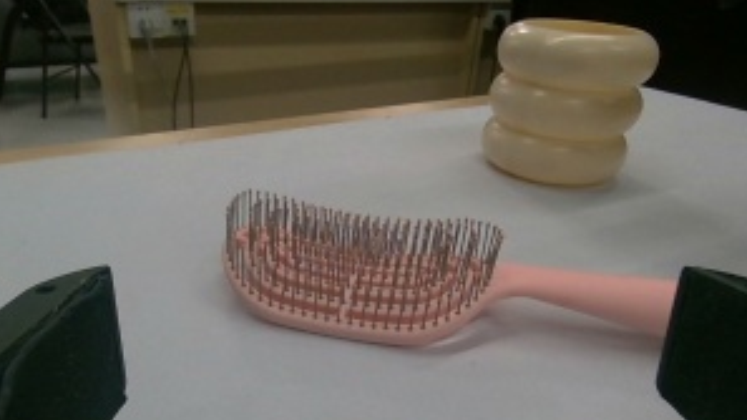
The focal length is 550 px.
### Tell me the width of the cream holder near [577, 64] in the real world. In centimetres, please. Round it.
about 10 cm

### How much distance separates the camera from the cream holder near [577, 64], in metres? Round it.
about 0.34 m

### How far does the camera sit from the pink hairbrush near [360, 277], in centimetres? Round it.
about 24 cm

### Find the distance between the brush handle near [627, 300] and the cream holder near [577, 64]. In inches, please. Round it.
about 7 in

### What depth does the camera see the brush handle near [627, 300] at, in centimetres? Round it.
about 22 cm

